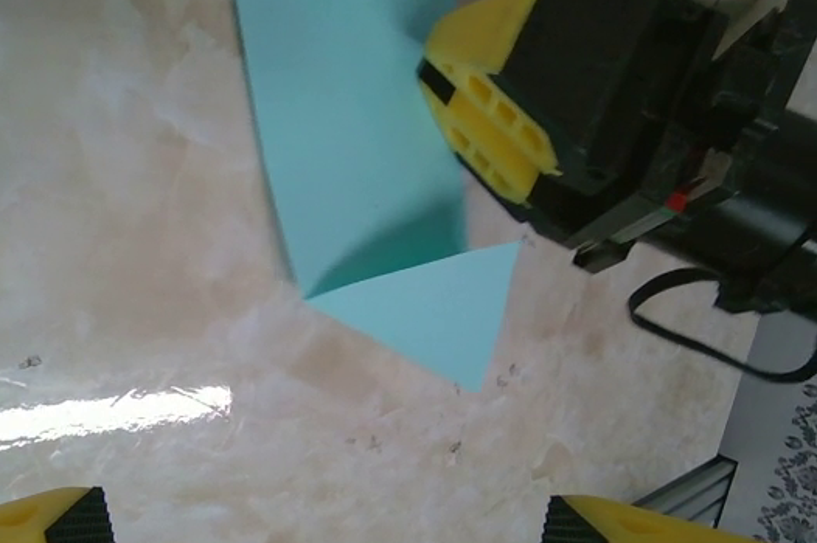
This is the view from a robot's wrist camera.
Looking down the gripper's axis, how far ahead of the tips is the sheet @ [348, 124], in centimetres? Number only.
15.0

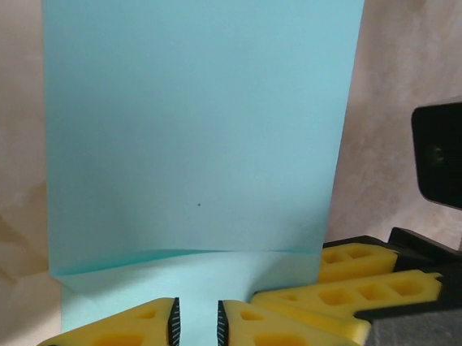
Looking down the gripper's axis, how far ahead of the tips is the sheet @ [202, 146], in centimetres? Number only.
3.9

